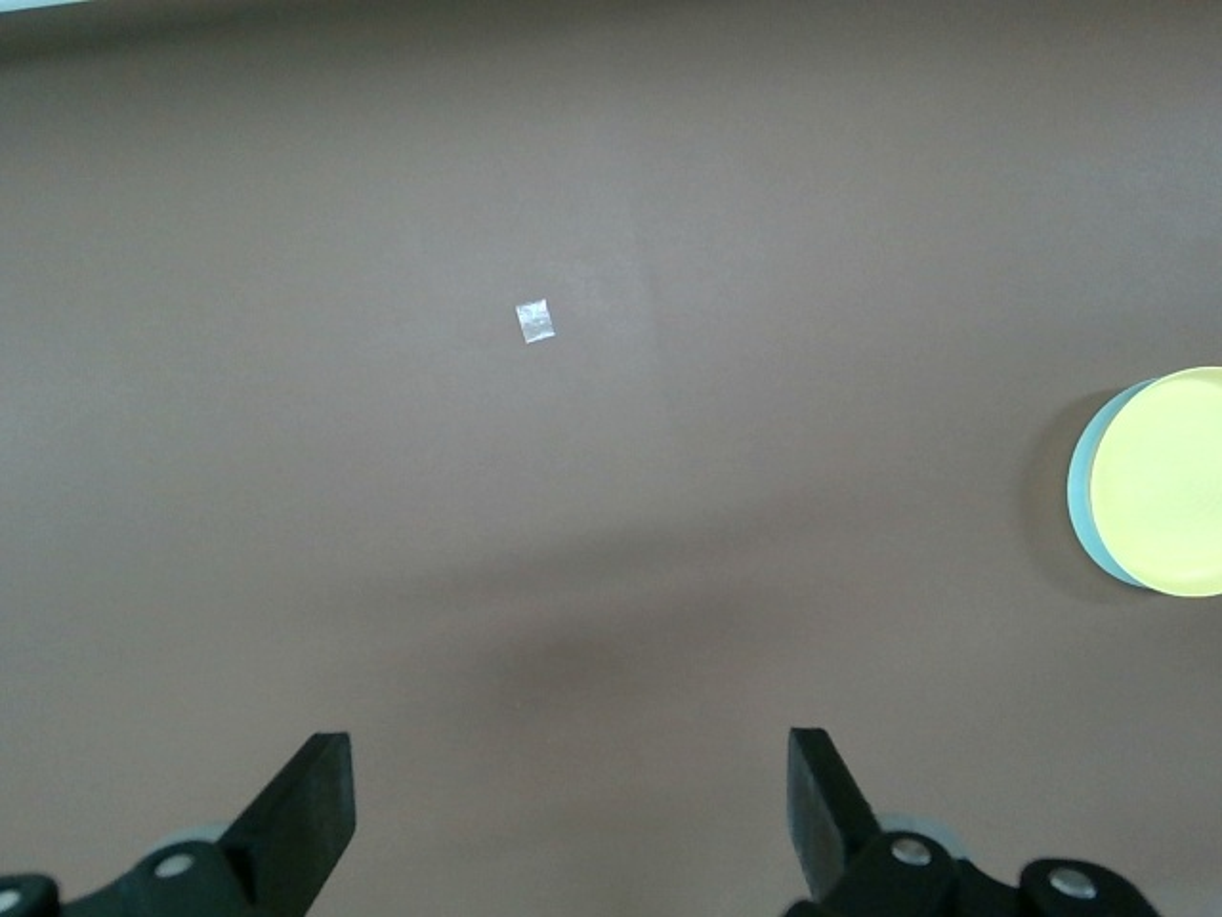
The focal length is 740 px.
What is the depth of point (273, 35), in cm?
55.4
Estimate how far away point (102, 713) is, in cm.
59.8
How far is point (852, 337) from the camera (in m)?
0.595
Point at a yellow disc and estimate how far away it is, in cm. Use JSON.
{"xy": [1163, 480], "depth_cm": 60.0}
